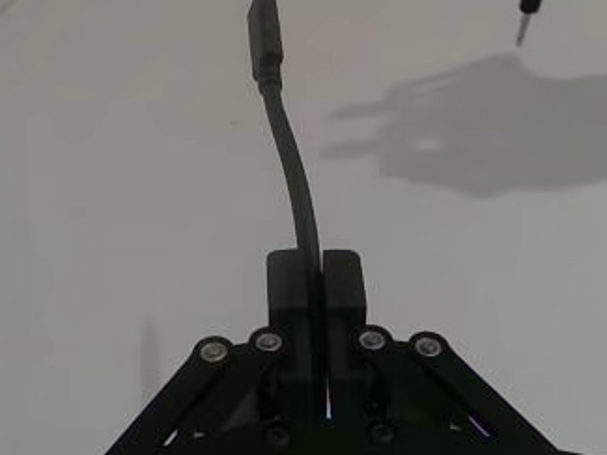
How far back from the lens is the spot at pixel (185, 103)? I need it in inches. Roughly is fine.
approximately 20 in
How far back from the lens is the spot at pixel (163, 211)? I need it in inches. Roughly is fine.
approximately 16 in
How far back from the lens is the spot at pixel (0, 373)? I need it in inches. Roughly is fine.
approximately 14 in
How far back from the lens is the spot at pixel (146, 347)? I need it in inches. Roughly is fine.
approximately 14 in
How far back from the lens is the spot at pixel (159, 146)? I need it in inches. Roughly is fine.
approximately 18 in
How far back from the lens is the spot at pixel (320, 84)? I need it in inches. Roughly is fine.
approximately 19 in
